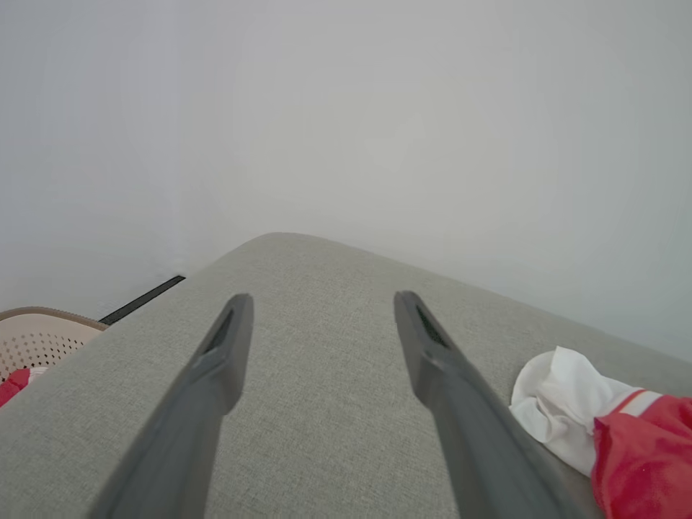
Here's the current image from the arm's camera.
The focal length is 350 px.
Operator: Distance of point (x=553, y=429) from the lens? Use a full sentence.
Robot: From the lens, point (x=553, y=429) is about 287 millimetres away.
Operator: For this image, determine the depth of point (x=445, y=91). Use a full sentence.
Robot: The depth of point (x=445, y=91) is 534 millimetres.
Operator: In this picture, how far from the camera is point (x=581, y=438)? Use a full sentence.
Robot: The estimated depth of point (x=581, y=438) from the camera is 276 millimetres.
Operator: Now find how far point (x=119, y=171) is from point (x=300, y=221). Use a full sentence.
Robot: distance from point (x=300, y=221) to point (x=119, y=171) is roughly 346 millimetres
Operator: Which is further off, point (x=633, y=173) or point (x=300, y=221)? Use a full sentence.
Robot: Measured from the camera, the farther of point (x=633, y=173) and point (x=300, y=221) is point (x=300, y=221).
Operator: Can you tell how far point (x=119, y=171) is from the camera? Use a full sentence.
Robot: From the lens, point (x=119, y=171) is about 616 millimetres away.
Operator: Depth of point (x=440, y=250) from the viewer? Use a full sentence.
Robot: From the lens, point (x=440, y=250) is about 646 millimetres away.
